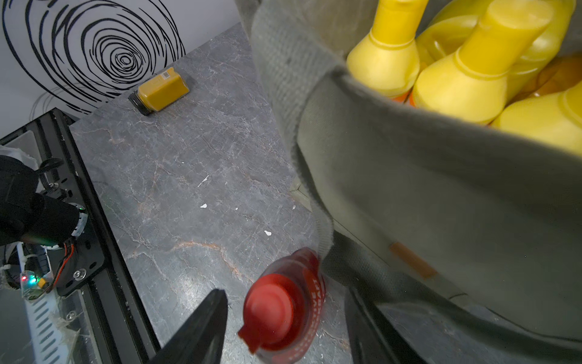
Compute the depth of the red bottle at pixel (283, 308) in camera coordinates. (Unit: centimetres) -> ~8.7 centimetres
